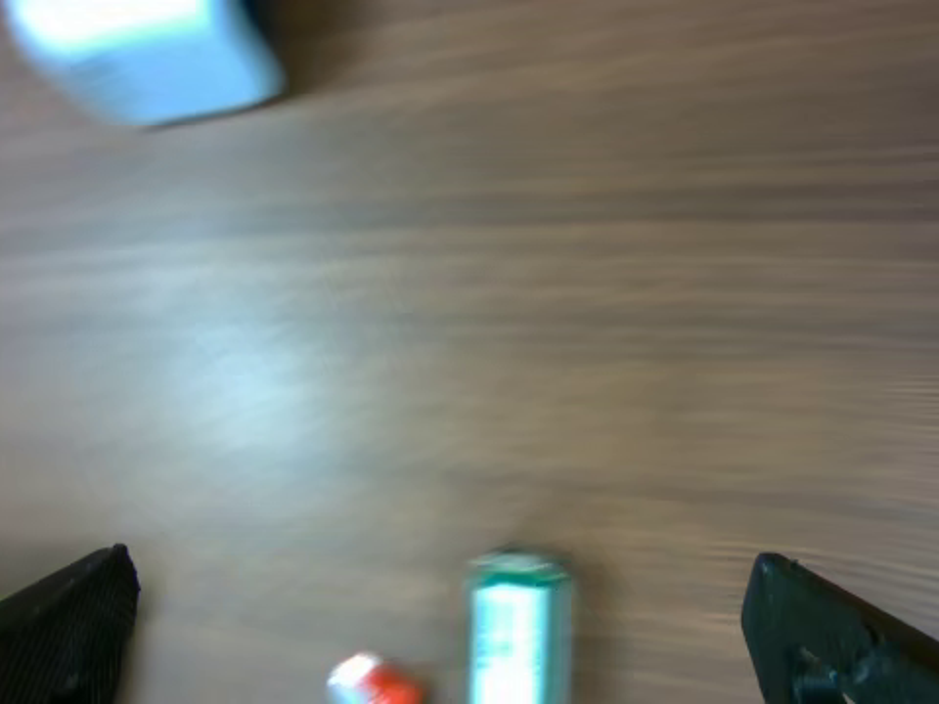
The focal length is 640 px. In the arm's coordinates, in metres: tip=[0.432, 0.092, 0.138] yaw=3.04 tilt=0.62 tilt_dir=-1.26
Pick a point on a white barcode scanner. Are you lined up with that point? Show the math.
White barcode scanner: at (161, 61)
Spot straight below the gripper: (548, 495)
Offset right in the picture ~ -0.149 m
Offset up in the picture ~ 0.172 m
Picture right, in the arm's axes = (cos(yaw), sin(yaw)) = (cos(3.04), sin(3.04)) = (-0.995, 0.101)
Picture up, in the arm's axes = (-sin(yaw), cos(yaw)) = (-0.101, -0.995)
Move = offset right * picture right + offset up * picture up = -0.149 * (-0.995, 0.101) + 0.172 * (-0.101, -0.995) = (0.131, -0.186) m
Target = tip + move = (0.432, 0.092) + (0.131, -0.186) = (0.563, -0.094) m
Distance to move = sqrt(0.131**2 + (-0.186)**2) = 0.228 m
Lined up (within 0.02 m)? 0.228 >= 0.02, so no
